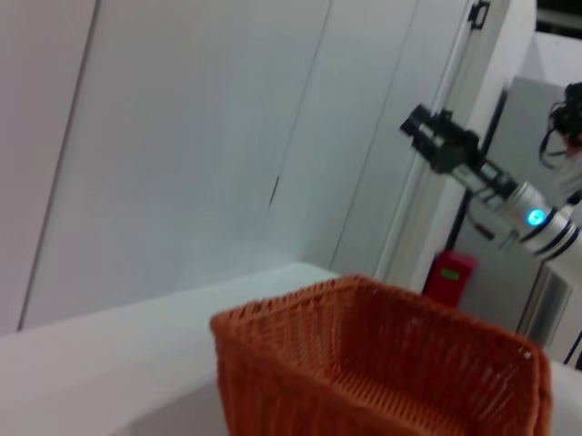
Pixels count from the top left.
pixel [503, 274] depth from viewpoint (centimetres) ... 331.4
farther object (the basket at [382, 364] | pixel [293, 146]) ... pixel [293, 146]
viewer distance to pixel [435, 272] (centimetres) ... 341.8
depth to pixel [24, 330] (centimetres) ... 51.1
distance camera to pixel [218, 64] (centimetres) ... 61.8
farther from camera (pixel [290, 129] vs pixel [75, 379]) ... pixel [290, 129]
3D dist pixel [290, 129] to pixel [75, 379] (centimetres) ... 47.7
